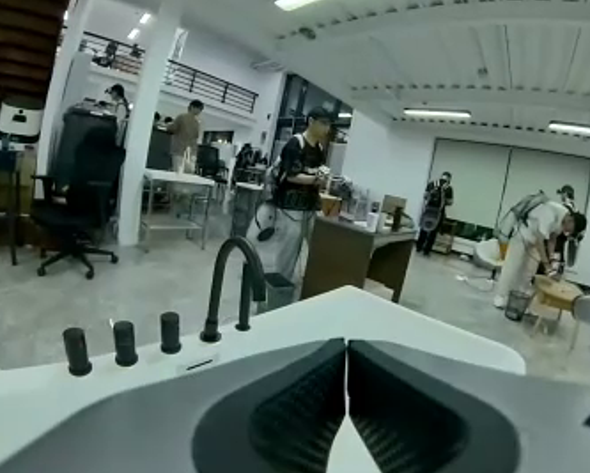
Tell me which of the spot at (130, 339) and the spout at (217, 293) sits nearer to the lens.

The spot at (130, 339)

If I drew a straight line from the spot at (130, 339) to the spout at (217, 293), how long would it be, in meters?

0.2 metres

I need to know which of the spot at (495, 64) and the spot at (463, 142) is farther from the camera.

The spot at (463, 142)

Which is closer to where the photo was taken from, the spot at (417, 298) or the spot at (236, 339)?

The spot at (236, 339)

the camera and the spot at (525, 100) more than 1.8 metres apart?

Yep

